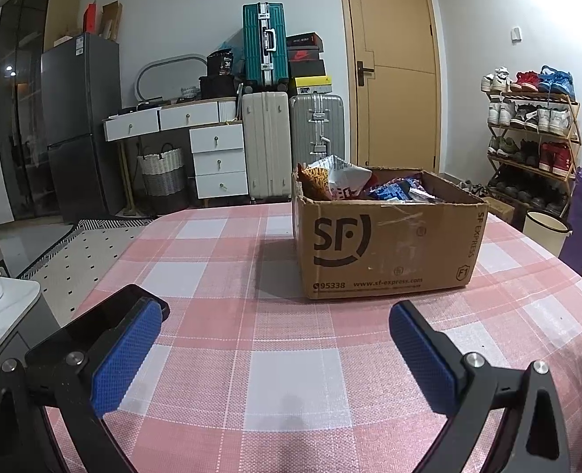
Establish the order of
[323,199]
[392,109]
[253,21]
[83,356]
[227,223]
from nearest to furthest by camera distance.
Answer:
[83,356], [323,199], [227,223], [253,21], [392,109]

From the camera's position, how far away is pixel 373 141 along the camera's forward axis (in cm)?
223.2

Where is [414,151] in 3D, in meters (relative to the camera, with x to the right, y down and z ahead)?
(1.179, -0.788, 2.310)

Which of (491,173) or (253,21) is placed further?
(491,173)

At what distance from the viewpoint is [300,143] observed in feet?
5.513

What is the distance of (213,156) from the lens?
5.478ft

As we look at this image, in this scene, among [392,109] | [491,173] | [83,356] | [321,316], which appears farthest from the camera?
[392,109]

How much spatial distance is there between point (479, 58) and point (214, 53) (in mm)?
2085

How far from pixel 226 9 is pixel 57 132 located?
5.392ft

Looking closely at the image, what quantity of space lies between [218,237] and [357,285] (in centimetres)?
24.4

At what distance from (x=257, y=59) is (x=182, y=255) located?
159.0 cm

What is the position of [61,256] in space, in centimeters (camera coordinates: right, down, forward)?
(-139.1, 14.5, 123.2)

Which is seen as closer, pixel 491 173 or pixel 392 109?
pixel 491 173

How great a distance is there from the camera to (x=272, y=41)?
4.647 ft

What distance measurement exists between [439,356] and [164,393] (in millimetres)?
192

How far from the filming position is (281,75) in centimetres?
154.5

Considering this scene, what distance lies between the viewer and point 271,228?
0.447 m

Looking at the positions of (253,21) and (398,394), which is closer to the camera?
(398,394)

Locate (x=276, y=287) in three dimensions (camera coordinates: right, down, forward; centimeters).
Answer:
(-1.6, 5.7, 30.1)

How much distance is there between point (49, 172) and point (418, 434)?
8.740ft

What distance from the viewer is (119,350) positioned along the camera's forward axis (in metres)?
0.070

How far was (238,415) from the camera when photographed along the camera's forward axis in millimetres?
160

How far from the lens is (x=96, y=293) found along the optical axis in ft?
0.899
